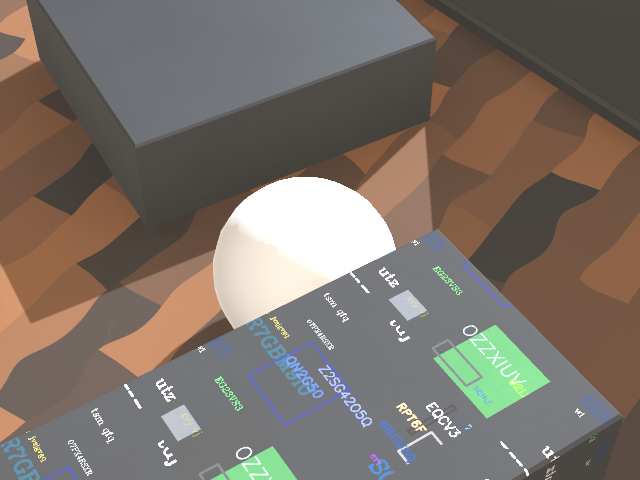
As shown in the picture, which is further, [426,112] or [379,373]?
[426,112]

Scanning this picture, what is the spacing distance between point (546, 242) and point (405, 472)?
0.189 m

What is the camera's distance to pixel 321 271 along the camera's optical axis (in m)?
0.330

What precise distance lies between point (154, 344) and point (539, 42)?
20.3 centimetres

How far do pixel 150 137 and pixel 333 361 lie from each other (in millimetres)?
157

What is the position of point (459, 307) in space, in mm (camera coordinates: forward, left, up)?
(260, -31, -15)

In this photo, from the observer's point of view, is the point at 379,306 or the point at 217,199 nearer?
the point at 379,306

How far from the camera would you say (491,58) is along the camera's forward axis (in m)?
0.473

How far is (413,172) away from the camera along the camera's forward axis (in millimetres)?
428

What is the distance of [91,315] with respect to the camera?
1.256ft

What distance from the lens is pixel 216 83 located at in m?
0.401

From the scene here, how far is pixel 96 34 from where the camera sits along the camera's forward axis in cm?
42.0

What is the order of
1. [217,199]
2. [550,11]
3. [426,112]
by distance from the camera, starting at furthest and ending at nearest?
[550,11], [426,112], [217,199]

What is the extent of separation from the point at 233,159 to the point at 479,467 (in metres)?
0.199

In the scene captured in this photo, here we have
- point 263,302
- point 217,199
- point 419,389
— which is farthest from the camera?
point 217,199

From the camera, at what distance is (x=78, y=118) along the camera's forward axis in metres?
0.447

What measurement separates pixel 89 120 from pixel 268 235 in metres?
0.126

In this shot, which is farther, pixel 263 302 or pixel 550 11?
pixel 550 11

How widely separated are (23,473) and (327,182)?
5.82 inches

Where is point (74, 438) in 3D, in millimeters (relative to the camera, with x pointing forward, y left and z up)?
(237, 50, -40)

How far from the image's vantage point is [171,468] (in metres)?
0.232

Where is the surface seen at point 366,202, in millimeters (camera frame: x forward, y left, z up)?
(352, -14, 11)

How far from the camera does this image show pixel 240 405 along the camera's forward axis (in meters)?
0.243
